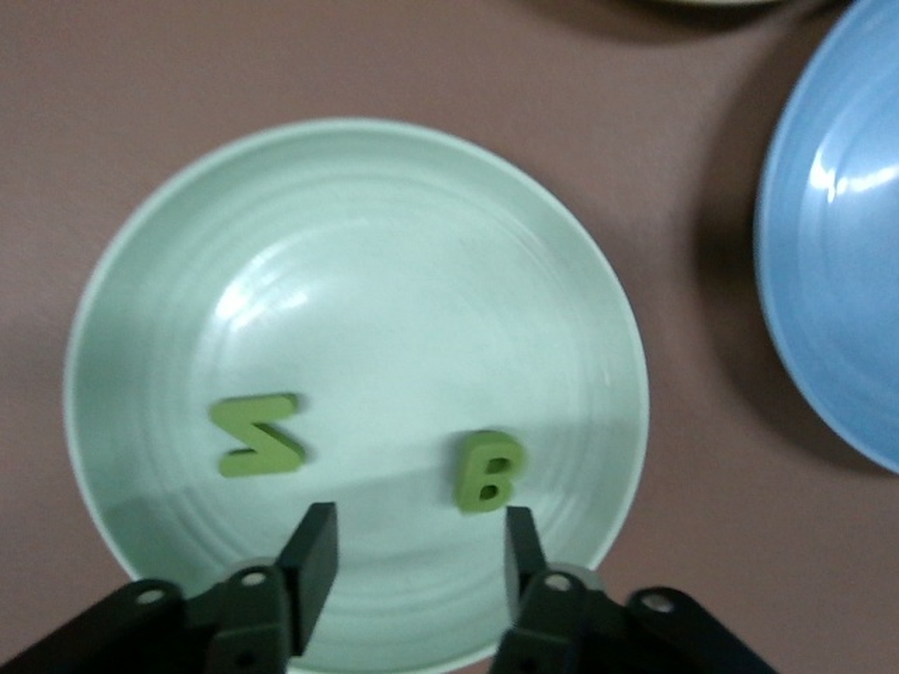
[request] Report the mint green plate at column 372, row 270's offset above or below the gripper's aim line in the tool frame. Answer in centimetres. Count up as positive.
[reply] 9
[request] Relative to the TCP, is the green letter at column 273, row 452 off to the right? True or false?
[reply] False
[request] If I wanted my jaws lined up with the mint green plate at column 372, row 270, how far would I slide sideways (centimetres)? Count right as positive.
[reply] -2
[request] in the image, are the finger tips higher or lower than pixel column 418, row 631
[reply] Higher
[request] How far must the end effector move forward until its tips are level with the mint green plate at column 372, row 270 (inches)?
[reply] 2
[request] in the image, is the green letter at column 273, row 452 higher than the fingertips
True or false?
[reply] True
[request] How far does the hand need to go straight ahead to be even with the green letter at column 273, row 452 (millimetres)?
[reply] 40
